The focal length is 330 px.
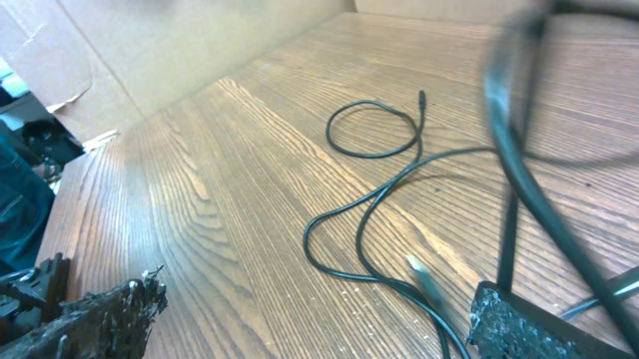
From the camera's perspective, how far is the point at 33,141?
2674mm

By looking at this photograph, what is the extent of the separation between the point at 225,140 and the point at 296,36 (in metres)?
0.466

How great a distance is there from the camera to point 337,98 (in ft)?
1.750

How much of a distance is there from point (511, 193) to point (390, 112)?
0.210m

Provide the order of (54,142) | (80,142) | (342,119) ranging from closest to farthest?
(342,119), (80,142), (54,142)

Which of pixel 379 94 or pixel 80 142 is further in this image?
pixel 80 142

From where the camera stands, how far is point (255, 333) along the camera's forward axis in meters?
0.273

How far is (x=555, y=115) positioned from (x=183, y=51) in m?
0.747

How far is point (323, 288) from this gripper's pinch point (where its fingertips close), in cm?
19.8

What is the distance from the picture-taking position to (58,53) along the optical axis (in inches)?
25.68

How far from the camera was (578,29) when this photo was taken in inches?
17.62

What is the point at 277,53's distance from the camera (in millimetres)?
822

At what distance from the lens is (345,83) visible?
22.24 inches

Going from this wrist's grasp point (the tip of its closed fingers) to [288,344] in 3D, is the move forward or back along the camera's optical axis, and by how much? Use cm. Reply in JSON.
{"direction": "forward", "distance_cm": 16.2}

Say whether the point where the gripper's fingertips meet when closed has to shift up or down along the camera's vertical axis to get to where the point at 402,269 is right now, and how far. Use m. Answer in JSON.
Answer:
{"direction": "down", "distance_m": 0.042}

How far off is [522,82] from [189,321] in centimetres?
46.1

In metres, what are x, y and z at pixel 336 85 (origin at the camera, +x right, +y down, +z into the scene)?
(0.035, -0.163, 0.570)

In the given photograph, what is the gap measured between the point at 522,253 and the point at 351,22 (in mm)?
724

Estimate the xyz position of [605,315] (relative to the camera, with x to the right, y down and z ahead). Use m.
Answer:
(0.182, 0.087, 0.203)

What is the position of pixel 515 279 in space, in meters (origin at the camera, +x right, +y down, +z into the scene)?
(0.146, 0.075, 0.236)

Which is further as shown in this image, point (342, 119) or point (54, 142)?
point (54, 142)

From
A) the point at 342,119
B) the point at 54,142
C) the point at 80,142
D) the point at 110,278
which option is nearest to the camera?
the point at 110,278

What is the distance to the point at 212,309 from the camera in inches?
12.02

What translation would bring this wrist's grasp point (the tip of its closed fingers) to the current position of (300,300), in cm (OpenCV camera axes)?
(-1.5, 7.2, 18.7)

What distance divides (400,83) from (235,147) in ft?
0.924

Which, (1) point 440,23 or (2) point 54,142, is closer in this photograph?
(1) point 440,23

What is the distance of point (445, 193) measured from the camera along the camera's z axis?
0.315 metres
